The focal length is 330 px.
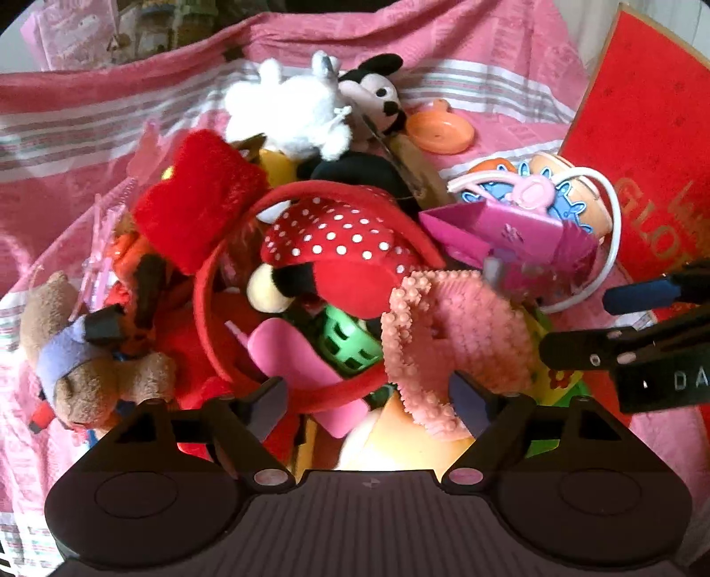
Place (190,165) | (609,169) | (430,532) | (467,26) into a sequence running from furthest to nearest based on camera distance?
(467,26)
(609,169)
(190,165)
(430,532)

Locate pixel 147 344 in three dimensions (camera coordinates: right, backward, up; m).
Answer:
(-0.133, -0.164, -0.024)

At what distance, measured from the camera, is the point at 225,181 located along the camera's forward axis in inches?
5.71

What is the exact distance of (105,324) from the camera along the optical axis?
13.4cm

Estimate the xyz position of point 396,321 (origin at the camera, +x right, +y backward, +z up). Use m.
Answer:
(0.012, -0.158, -0.008)

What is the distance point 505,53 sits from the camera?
0.36 meters

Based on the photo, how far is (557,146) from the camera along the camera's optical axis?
1.300 ft

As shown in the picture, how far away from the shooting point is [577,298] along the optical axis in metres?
0.28

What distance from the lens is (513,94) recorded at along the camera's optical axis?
1.353 feet

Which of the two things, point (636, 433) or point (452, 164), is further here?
point (452, 164)

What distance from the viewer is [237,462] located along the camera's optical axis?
0.06 metres

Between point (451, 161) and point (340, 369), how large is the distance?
291mm

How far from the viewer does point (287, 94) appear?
249 mm

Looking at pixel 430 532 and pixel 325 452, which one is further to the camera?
pixel 325 452

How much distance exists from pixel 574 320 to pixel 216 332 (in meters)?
0.30

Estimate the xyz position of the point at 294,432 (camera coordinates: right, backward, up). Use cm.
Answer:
(-4.4, -17.9, -7.5)

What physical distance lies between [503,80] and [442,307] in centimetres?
44.1

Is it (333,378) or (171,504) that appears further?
(333,378)

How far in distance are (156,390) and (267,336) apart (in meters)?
0.08

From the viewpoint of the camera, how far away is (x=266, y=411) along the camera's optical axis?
10.8cm

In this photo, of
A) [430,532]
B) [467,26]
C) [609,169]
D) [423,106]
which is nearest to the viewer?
[430,532]

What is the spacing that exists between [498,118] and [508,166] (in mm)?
240

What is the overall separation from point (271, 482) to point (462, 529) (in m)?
0.04
